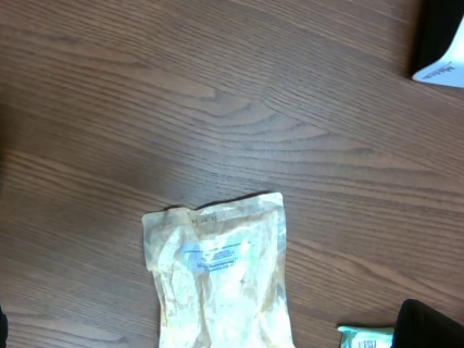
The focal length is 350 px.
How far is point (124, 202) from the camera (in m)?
0.372
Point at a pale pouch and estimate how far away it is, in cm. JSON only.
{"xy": [215, 246], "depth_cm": 35.8}
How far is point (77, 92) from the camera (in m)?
0.355
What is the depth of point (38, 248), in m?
0.372
